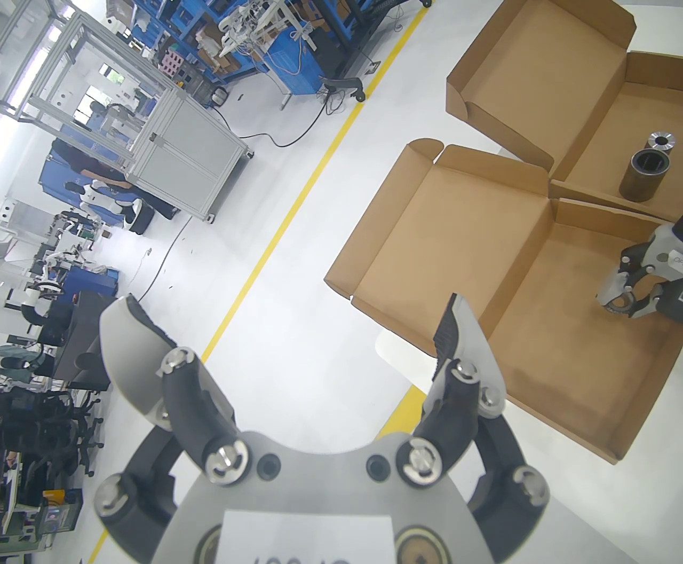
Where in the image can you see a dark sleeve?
(642,177)

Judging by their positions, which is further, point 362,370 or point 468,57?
point 362,370

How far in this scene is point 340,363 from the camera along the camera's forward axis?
123.1 centimetres

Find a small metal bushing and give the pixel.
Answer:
(661, 142)

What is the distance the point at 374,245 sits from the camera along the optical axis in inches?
18.46

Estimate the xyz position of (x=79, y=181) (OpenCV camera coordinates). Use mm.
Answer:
(-3694, -1603, 3669)

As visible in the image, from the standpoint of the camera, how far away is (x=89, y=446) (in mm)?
2173

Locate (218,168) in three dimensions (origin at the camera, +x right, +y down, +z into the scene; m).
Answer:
(-0.958, -1.115, 2.384)

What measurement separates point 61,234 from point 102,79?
411.5cm

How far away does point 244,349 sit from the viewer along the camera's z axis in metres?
1.663

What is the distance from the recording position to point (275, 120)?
2471 mm

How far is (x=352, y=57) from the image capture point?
5.907 feet

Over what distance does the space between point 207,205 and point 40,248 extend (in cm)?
433.6

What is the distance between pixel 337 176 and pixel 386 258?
1394mm

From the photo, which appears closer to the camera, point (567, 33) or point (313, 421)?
point (567, 33)

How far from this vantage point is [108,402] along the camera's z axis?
2420 mm

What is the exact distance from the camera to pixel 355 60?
1.964 metres

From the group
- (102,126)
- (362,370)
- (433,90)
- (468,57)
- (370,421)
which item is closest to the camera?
(468,57)

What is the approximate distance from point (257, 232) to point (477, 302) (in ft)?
5.996
